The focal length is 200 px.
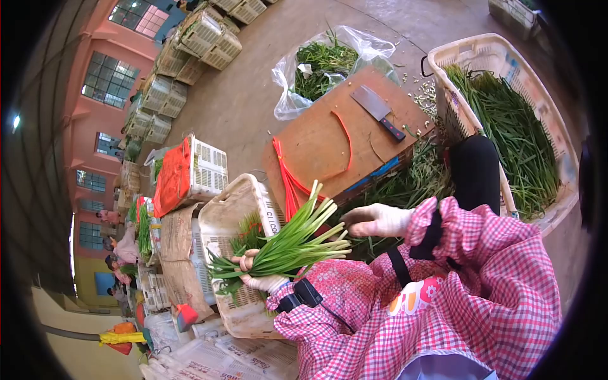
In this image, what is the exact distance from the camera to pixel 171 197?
1151 millimetres

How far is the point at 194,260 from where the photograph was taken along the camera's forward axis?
102.2 centimetres

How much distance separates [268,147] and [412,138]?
580 millimetres

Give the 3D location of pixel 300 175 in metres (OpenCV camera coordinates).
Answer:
(0.008, -0.037, 0.707)

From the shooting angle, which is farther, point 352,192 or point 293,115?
point 293,115

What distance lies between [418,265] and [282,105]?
85.0 cm

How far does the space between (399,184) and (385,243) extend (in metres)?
0.22

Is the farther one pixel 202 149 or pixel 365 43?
pixel 202 149

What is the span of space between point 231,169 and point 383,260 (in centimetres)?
124.5

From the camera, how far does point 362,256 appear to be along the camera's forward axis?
2.243 ft

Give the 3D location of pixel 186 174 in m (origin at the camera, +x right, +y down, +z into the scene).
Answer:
(-0.684, -0.066, 1.058)

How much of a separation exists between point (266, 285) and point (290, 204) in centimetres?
32.6

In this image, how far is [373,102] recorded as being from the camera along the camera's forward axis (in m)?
0.59

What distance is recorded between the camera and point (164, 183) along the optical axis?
1240 mm

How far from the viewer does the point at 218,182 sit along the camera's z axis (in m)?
1.30

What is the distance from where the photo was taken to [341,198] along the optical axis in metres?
0.78

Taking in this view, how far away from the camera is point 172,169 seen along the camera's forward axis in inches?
47.21

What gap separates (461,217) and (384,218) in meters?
0.15

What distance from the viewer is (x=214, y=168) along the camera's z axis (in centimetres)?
130.6

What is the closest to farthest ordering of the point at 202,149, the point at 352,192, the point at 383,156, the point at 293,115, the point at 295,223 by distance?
1. the point at 295,223
2. the point at 383,156
3. the point at 352,192
4. the point at 293,115
5. the point at 202,149

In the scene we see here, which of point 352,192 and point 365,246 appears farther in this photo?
point 352,192

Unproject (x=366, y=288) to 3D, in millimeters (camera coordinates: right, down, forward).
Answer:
(169, 255, 411)

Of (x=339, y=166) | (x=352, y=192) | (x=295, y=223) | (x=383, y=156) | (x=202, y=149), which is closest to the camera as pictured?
(x=295, y=223)
